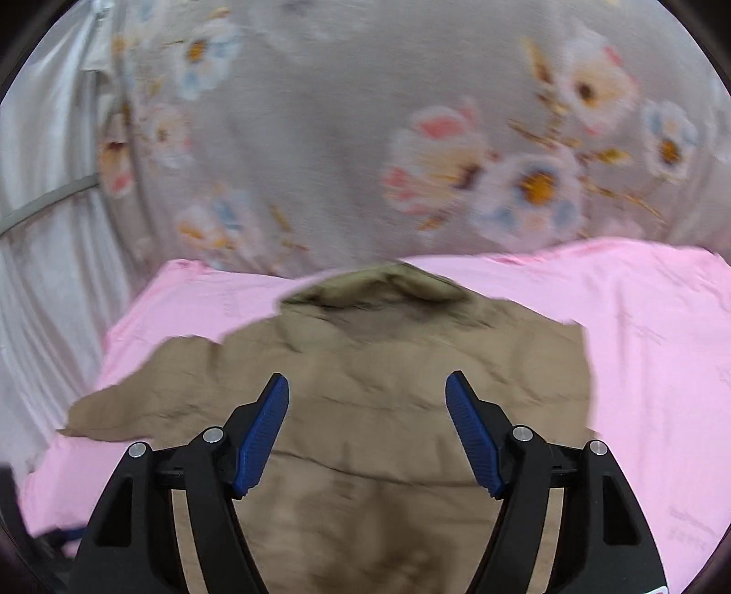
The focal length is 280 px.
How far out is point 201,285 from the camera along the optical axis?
0.55 m

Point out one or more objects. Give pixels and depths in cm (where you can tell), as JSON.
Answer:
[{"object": "grey cable", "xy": [50, 196]}, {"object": "grey floral cloth", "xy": [366, 136], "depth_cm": 37.8}, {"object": "pink sheet", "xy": [662, 342]}]

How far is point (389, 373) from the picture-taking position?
11.47 inches

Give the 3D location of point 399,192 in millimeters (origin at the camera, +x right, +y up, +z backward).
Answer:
(53, 190, -437)

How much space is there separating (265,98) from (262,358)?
16.19 inches

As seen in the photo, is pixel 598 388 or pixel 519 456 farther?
pixel 598 388

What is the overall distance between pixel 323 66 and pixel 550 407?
509 mm

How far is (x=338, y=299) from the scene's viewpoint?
0.39 m

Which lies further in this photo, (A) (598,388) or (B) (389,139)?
(B) (389,139)

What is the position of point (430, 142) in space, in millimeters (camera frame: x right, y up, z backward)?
(95, 247, -364)

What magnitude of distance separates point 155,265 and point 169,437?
1.875 feet

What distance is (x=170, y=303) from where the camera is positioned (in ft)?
1.65

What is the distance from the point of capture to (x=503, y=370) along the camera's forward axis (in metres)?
0.25

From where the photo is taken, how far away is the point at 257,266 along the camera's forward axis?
0.62 metres

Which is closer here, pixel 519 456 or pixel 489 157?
pixel 519 456

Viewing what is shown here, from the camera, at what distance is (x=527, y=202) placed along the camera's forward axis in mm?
392

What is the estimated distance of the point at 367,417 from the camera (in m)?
0.25

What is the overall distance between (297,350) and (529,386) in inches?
10.56
